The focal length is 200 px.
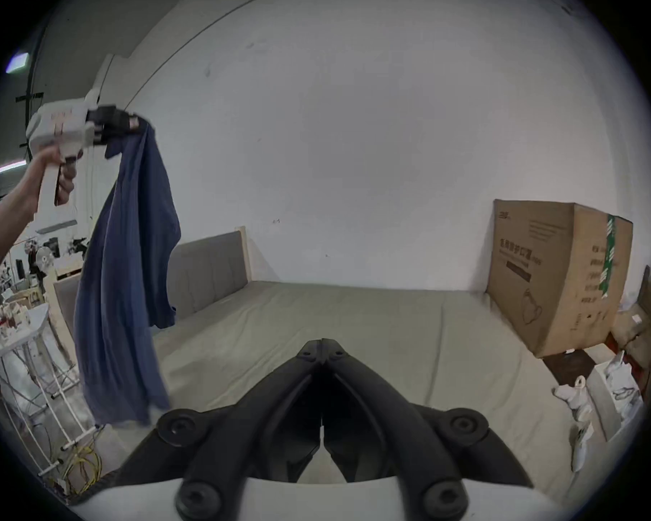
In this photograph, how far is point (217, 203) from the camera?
4.451 ft

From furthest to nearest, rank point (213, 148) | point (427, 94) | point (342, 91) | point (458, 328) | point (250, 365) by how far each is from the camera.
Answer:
point (213, 148), point (342, 91), point (427, 94), point (458, 328), point (250, 365)

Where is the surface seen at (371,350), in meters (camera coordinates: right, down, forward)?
(0.148, 0.291, 0.612)

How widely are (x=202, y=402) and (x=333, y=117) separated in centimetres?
135.3

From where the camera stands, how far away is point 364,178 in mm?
1006

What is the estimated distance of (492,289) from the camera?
0.85 m

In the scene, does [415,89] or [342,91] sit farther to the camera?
[342,91]

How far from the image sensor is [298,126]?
40.58 inches

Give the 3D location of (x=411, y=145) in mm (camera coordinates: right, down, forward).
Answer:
(443, -585, 880)

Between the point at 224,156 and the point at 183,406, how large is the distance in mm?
1487

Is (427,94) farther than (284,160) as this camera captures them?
No

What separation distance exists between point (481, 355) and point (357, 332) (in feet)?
1.49

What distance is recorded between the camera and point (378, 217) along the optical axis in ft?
3.40

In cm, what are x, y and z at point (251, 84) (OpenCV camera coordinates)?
(-51.4, -124.4, 102.9)

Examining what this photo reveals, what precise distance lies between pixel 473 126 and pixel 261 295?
1495mm

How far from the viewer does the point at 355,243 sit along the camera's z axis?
1112 millimetres

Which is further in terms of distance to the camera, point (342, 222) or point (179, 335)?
point (342, 222)

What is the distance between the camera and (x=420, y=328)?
0.70 metres

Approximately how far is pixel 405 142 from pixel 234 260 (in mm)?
1215

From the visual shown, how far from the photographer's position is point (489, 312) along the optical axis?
2.331ft

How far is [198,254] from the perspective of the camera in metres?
0.95

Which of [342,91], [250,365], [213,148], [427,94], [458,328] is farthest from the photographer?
[213,148]

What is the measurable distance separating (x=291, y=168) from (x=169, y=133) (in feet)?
5.15
